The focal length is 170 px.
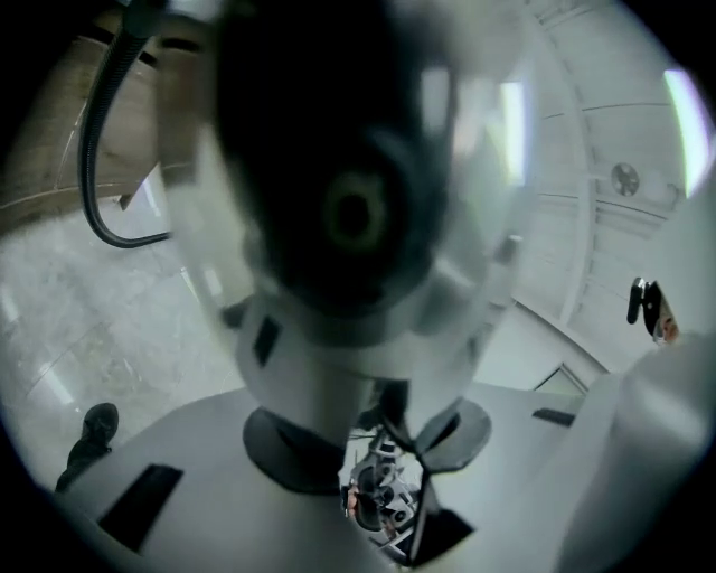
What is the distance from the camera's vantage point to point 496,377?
1.223 m

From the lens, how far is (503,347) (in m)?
1.439
